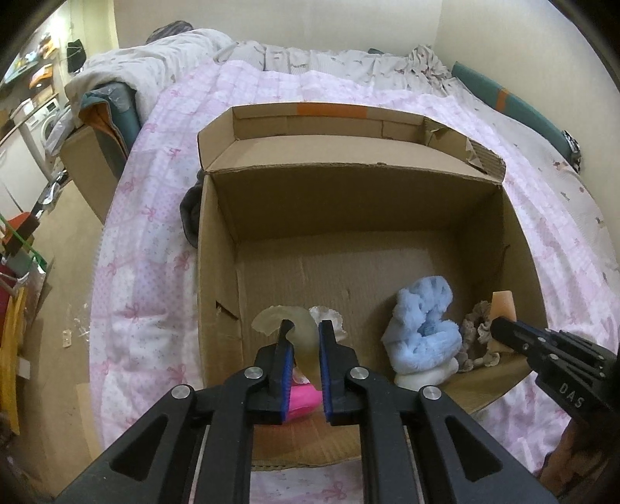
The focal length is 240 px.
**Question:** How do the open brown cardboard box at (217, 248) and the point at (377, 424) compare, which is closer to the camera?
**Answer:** the point at (377, 424)

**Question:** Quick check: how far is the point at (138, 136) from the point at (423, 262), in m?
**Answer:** 0.479 m

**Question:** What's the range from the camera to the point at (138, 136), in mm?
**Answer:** 293 mm

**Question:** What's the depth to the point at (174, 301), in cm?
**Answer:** 22.5 cm

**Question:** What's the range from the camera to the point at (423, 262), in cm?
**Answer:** 24.9 cm

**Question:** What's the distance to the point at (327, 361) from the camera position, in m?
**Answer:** 0.082 m

